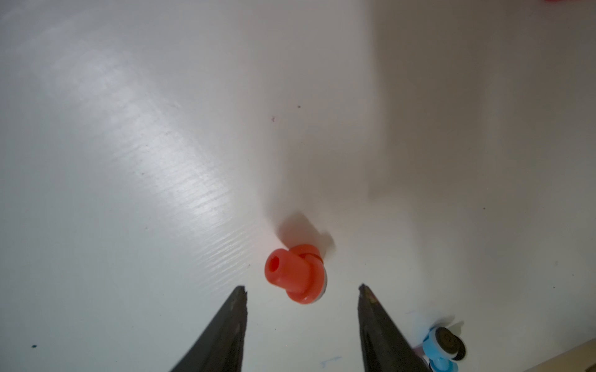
### Robot self-check: advance 7.4 mm in gripper direction; still short of the small red stamp located at (294, 273)? (yes/no)
yes

